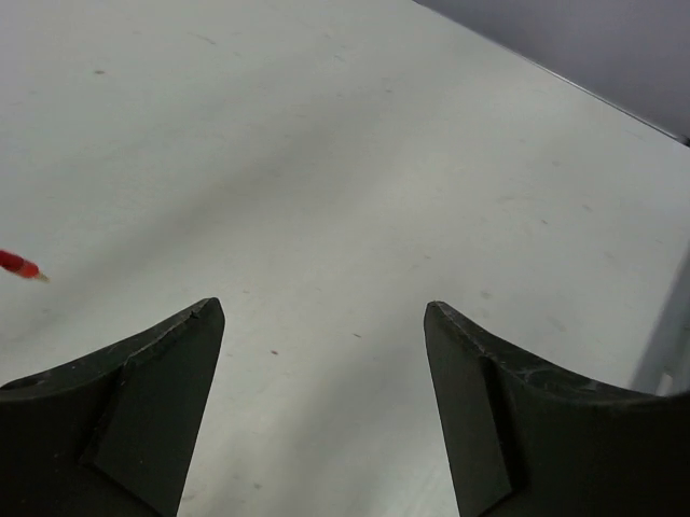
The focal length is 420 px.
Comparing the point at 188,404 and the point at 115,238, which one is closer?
the point at 188,404

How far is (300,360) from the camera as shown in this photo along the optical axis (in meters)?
0.251

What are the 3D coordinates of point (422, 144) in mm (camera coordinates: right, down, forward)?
(77, -107, 383)

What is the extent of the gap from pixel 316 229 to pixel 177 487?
0.217 meters

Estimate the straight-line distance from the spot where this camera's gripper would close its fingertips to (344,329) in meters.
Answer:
0.120

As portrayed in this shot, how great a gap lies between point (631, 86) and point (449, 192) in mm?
338

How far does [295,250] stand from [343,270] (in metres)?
0.036

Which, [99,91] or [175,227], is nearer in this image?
[175,227]

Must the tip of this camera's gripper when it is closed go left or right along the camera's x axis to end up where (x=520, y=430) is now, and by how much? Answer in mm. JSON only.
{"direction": "right", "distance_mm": 36}

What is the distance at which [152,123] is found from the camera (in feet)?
1.146

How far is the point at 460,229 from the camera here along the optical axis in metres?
0.330

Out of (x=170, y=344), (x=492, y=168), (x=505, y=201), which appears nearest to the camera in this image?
(x=170, y=344)

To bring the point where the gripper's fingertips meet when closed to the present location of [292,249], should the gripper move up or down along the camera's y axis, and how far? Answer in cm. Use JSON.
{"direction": "up", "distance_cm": 2.6}

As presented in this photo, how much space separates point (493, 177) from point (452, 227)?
8.0cm

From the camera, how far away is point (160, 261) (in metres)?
0.276

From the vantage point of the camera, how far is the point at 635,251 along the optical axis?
0.344m

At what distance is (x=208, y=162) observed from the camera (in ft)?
1.093

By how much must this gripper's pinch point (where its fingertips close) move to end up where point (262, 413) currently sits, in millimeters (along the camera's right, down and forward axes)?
(-35, 65, 81)

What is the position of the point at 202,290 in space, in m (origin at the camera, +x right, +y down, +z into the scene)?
(-0.085, 0.018, 0.268)

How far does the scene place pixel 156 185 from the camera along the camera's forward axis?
1.022 feet

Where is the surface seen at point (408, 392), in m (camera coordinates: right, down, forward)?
(0.042, 0.077, 0.249)

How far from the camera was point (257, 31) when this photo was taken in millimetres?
454

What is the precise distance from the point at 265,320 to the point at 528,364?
195mm

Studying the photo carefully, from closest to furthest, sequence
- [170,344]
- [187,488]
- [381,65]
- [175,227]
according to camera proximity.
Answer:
[170,344] < [187,488] < [175,227] < [381,65]

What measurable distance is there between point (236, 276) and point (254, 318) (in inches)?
1.31

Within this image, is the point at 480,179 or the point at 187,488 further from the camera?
the point at 480,179

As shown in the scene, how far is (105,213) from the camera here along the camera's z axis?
290 mm
